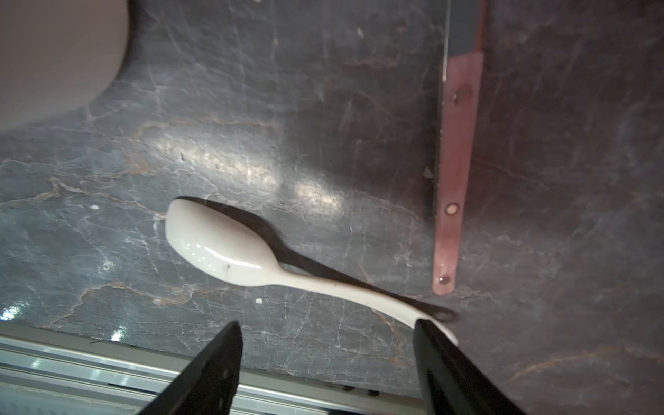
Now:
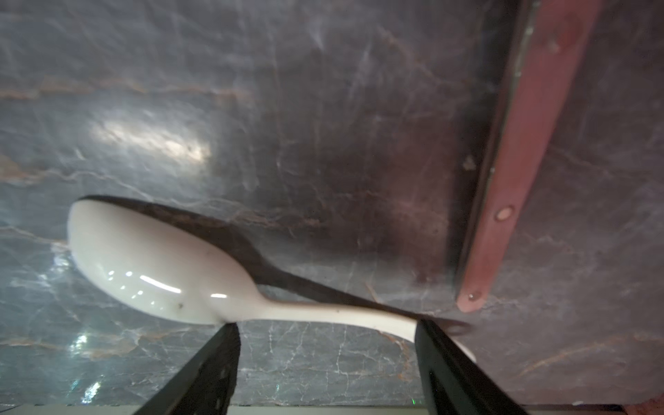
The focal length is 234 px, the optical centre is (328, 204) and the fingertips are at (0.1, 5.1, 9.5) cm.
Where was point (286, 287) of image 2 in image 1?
[298, 262]
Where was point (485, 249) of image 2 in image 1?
[443, 237]
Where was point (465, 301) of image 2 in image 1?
[437, 284]
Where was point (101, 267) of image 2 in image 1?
[183, 240]
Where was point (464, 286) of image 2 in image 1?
[435, 271]
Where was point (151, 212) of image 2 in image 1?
[215, 196]
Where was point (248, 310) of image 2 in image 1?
[270, 277]
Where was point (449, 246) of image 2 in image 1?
[421, 237]
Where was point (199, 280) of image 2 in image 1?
[239, 252]
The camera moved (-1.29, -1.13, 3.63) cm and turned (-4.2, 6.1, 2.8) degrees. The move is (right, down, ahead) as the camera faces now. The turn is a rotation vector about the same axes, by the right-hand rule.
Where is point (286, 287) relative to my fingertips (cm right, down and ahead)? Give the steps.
Match in image 1: (298, 262)
Lens distortion: small
Without the rotation = (298, 262) rotated by (4.2, -6.1, -2.8) degrees = (275, 247)
Disparity in y = 247 - 287 = -40 px
Pixels from centre = 247 - 204 = 43 px
Depth = (focal length * move down - pixels from centre * move ahead) / disparity = (234 * (-1.13) - 43 * 3.63) / (-40) = (-264.42 - 156.09) / (-40) = -420.51 / (-40) = 10.5 cm
Right of the camera: about -1.9 cm
Down from the camera: about 3.5 cm
From the fingertips = (right, down, depth) - fingertips = (-1.9, 3.5, 10.5) - (0.1, 5.1, 9.5) = (-2.0, -1.6, 1.0) cm
Between the fingers? no
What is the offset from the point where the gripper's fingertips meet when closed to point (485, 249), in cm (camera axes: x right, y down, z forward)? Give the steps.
Match in image 1: (443, 237)
Lens distortion: small
Without the rotation = (443, 237) rotated by (4.2, -6.1, -2.8) degrees = (414, 214)
Disparity in x = 414 - 485 = -71 px
Pixels from centre = 414 - 328 = 86 px
Depth = (focal length * move right - pixels from centre * move ahead) / disparity = (234 * (-1.29) - 86 * 3.63) / (-71) = (-301.86 - 312.18) / (-71) = -614.04 / (-71) = 8.6 cm
Right of the camera = (x - centre x) * depth / focal length = (485 - 328) * 8.6 / 234 = 5.8 cm
Down from the camera = (y - centre y) * depth / focal length = (249 - 204) * 8.6 / 234 = 1.7 cm
From the fingertips = (right, down, depth) - fingertips = (5.8, 1.7, 8.6) - (0.1, 5.1, 9.5) = (5.7, -3.4, -0.9) cm
Between the fingers? no
